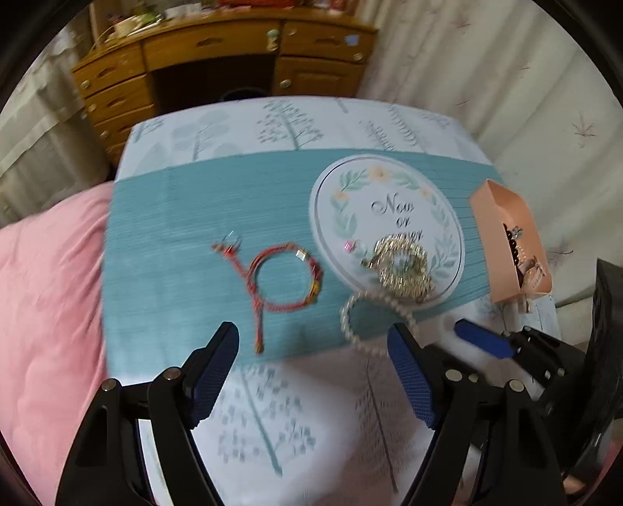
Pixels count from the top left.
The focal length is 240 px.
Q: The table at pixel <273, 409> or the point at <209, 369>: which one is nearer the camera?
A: point at <209, 369>
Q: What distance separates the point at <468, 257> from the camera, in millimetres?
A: 263
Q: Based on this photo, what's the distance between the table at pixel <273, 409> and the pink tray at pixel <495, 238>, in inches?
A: 13.0
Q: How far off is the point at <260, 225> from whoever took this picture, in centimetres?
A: 22.9
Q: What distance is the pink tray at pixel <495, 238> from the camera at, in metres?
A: 0.251
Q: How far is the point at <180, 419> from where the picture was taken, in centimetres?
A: 5.3
